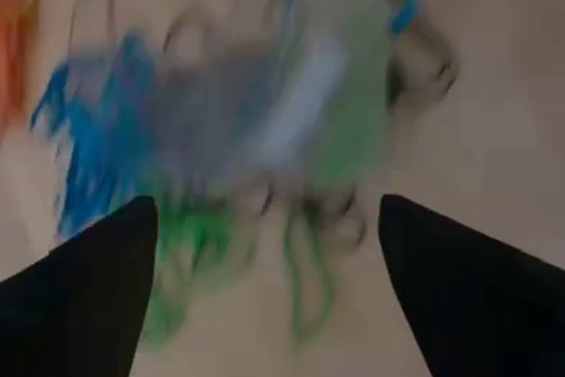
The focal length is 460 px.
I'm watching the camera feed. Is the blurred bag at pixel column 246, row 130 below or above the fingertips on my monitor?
In the photo, the blurred bag at pixel column 246, row 130 is above the fingertips.
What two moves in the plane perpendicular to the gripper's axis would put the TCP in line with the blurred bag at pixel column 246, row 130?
Shift 0.3 cm to the left and 4.4 cm down.
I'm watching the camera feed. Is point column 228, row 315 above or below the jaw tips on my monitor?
In the frame, point column 228, row 315 is below the jaw tips.
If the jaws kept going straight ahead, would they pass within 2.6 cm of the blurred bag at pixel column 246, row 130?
no
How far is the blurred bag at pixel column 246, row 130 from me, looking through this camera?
Estimated at 29.7 cm.
